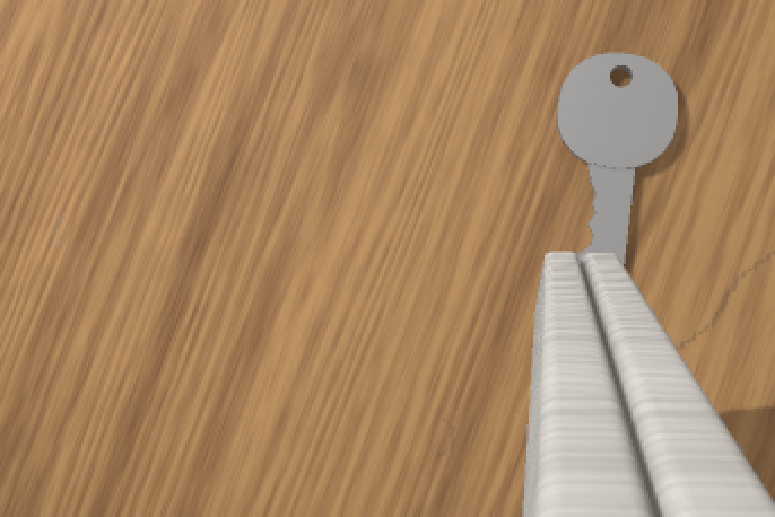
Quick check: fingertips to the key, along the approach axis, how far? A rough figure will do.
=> approximately 0.04 m
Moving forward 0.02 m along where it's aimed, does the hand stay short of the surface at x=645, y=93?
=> yep
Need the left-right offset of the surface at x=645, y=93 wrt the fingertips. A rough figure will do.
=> right 0.02 m
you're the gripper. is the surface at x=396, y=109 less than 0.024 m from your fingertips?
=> nope
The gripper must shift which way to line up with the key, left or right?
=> right
